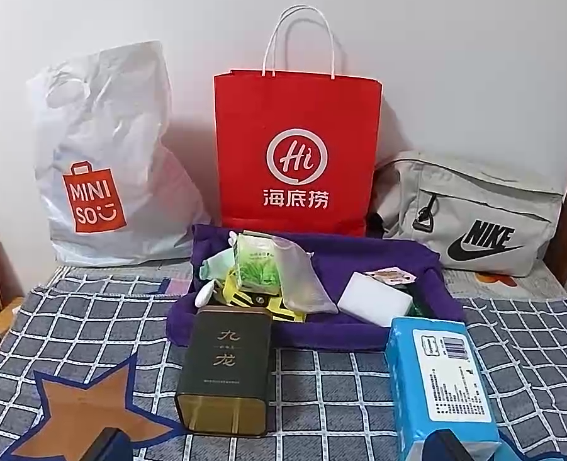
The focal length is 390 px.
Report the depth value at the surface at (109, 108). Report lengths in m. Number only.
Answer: 0.43
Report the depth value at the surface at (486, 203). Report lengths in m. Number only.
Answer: 0.57
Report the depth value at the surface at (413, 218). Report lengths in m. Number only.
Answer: 0.60
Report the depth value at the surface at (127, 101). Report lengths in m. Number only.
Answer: 0.44
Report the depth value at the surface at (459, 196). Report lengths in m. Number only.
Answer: 0.57
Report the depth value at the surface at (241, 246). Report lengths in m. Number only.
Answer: 0.47
